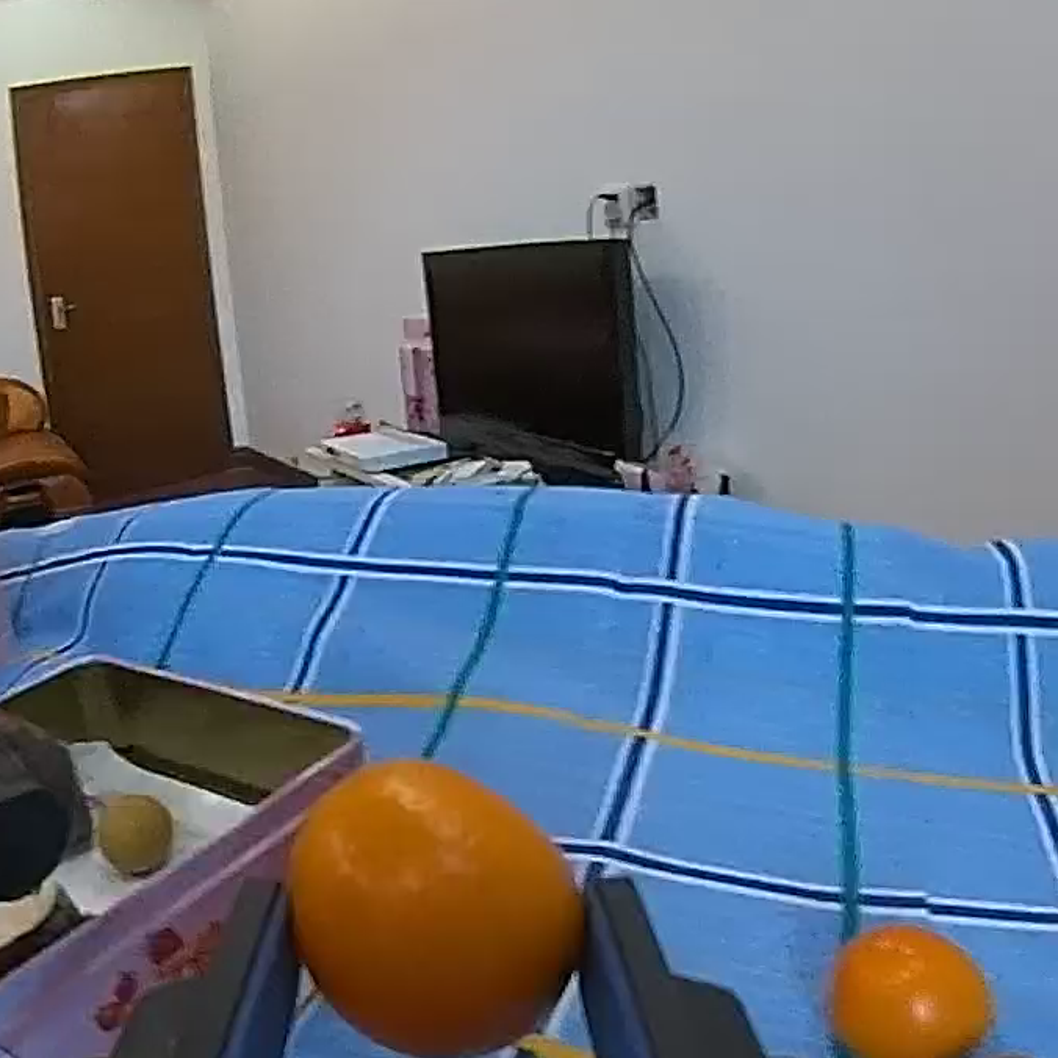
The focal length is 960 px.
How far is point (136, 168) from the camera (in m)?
3.921
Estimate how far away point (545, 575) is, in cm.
42.7
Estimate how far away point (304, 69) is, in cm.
298.0
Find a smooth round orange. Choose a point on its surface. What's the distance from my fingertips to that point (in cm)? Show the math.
Where the fingertips would meet: pixel (439, 930), depth ≈ 12.9 cm
Smooth round orange: pixel (437, 905), depth ≈ 10.4 cm
Forward = object depth - fingertip depth = 10.4 - 12.9 = -2.5 cm
Right of the fingertips ≈ 0.0 cm
Down from the fingertips ≈ -1.0 cm
Total distance = √(forward² + right² + down²) = √((-2.5)² + 0.0² + (-1.0)²) = 2.7 cm
